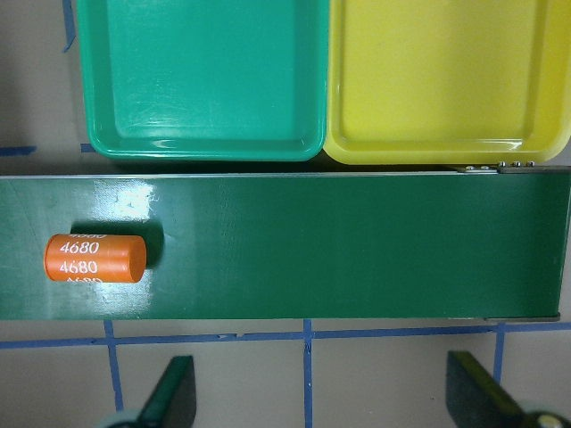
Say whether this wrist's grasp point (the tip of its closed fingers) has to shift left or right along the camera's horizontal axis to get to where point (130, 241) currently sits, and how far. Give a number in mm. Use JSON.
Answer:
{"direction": "left", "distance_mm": 162}

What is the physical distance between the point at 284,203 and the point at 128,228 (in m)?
0.16

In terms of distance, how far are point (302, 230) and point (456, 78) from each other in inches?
9.26

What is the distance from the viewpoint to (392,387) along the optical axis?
52.6cm

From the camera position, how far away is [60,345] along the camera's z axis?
517 millimetres

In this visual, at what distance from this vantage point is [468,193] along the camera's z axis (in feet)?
1.33

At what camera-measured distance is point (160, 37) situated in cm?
43.8

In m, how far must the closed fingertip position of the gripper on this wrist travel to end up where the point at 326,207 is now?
0.26

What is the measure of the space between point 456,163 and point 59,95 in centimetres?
43.3

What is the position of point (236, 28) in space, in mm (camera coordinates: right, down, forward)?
(-53, -195, 435)

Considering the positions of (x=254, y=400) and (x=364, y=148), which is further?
(x=254, y=400)

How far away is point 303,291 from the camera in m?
0.43

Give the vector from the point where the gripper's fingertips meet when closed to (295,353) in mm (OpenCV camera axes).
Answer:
(-1, 116, 356)

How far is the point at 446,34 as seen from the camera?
43.7cm

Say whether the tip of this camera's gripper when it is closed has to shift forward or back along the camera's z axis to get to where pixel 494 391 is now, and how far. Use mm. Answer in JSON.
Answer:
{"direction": "back", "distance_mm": 44}

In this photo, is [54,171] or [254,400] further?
[254,400]

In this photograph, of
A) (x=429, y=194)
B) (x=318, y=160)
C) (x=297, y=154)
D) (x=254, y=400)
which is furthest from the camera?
(x=254, y=400)

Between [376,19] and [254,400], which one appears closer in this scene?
[376,19]

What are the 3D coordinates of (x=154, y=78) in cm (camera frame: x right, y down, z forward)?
(-14.3, -14.6, 44.6)

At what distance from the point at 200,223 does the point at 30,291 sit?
0.640 ft

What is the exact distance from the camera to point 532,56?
441mm

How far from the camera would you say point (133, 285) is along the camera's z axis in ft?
1.41

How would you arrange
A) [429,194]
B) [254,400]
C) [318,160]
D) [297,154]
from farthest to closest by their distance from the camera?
1. [254,400]
2. [318,160]
3. [297,154]
4. [429,194]

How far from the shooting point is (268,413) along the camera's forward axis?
53.5 centimetres

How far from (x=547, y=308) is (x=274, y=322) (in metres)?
0.30

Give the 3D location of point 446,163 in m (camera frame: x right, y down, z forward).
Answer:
(0.166, -0.053, 0.434)

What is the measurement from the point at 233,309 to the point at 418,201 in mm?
218
